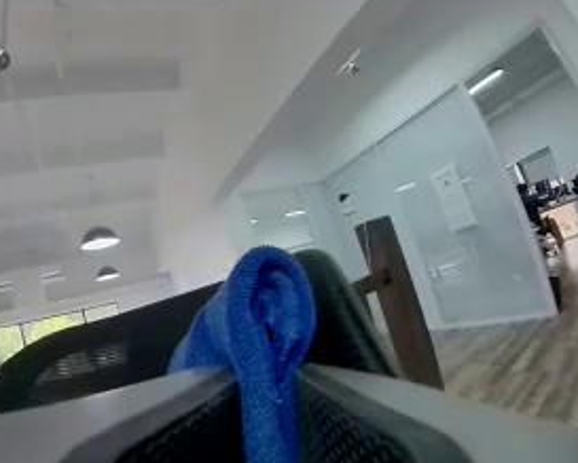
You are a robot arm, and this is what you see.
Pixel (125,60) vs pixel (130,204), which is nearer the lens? Pixel (125,60).
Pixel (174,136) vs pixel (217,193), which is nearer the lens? Pixel (217,193).
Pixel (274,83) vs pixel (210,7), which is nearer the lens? Pixel (274,83).
